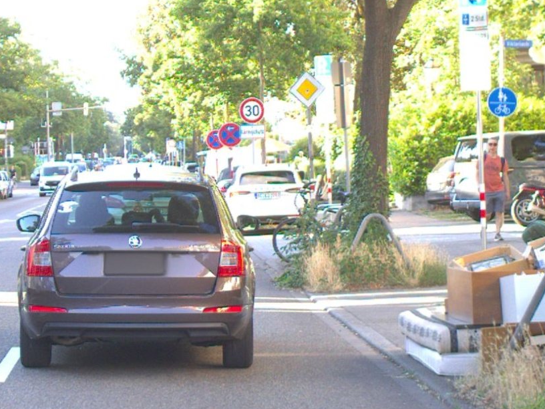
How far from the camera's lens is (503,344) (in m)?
15.2

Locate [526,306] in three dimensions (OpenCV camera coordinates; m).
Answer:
(1.75, 0.70, 15.91)

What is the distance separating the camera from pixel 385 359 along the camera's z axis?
710 inches

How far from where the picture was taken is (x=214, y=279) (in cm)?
1574

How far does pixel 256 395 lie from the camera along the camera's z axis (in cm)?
1519

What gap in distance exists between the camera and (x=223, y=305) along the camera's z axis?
51.7 ft

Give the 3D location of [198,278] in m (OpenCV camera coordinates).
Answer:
(-0.51, 0.51, 15.74)

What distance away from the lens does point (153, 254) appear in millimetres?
15690

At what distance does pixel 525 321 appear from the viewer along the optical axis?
1592cm

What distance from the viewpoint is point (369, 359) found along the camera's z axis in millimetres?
18020

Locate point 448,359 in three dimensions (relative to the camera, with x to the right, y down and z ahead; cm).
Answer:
(125, 109, 1639)

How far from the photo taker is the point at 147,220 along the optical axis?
15756 millimetres
